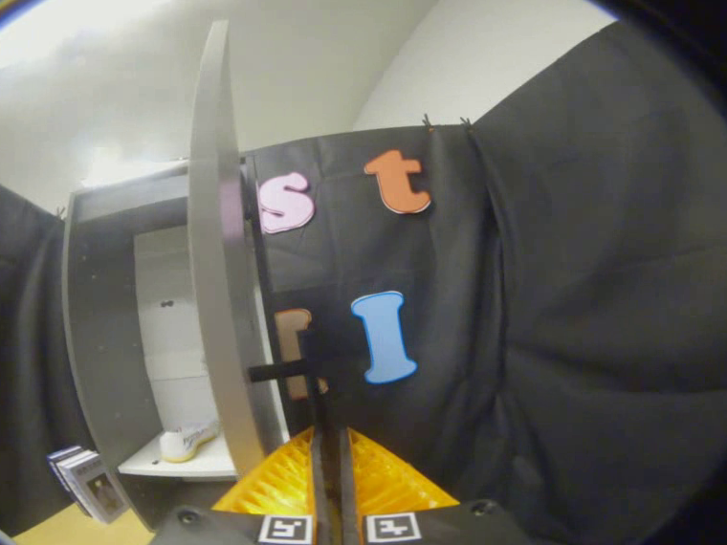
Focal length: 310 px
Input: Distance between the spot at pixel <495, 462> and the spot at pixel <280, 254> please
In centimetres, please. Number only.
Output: 44.4
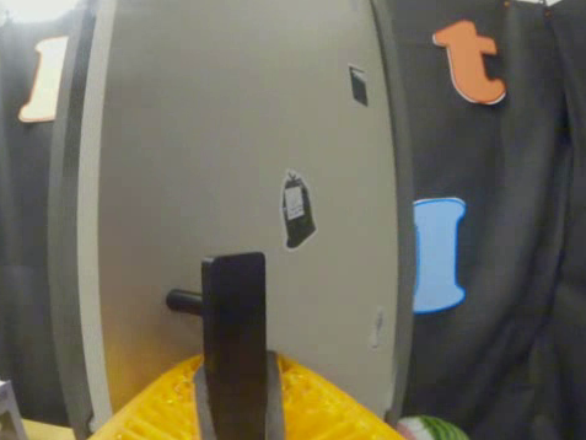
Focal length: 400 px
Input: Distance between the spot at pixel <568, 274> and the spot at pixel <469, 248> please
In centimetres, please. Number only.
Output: 13.4
